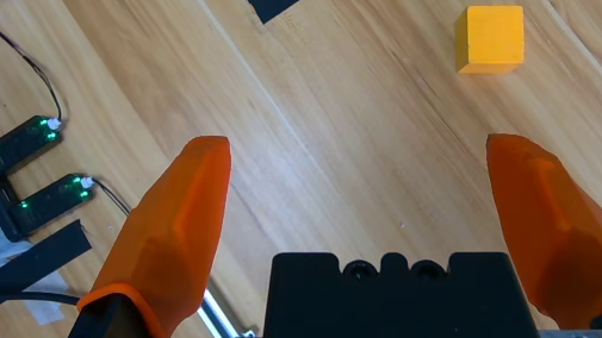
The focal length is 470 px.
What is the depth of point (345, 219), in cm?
34.9
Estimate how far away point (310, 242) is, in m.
0.35
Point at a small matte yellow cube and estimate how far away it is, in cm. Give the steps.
Pixel: (488, 31)
Endpoints: (455, 39), (523, 39)
Span in pixels = 523 - 455 = 68 px
Physical span ≈ 4.6 cm
Distance = focal length · physical span / span in pixels = 470 · 4.6 / 68 = 31.8 cm
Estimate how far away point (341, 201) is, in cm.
35.0
